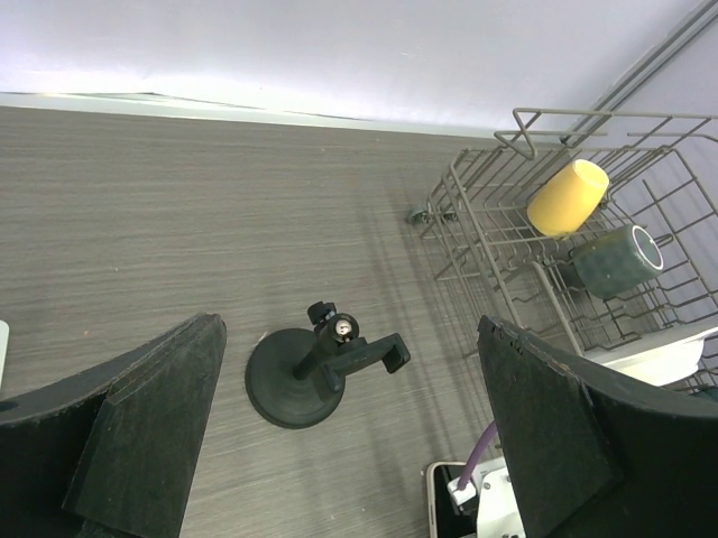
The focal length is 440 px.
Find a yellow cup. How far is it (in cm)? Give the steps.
Location: (567, 201)
Endpoints: (550, 179), (587, 217)
Apparent size = sqrt((587 - 550)**2 + (217 - 179)**2) = 53 px
Real size ~ 7.7 cm
Distance from the camera = focal length * real size / apparent size = 440 * 7.7 / 53 = 63.9 cm
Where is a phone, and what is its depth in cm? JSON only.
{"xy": [450, 520], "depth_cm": 47.7}
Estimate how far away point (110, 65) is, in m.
0.56
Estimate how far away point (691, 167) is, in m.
0.73
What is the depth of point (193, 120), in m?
0.60
